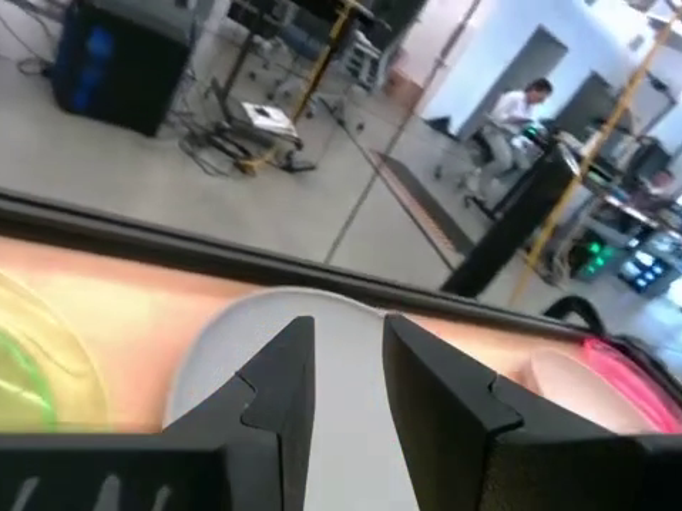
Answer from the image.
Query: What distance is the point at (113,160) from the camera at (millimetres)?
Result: 1904 mm.
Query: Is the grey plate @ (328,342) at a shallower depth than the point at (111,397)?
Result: no
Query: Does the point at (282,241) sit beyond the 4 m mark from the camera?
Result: no
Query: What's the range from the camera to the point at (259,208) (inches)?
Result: The camera is 90.4 in from the point at (259,208).
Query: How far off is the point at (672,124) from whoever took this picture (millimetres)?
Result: The depth is 4319 mm.
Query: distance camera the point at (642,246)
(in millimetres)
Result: I'd estimate 4352 mm.
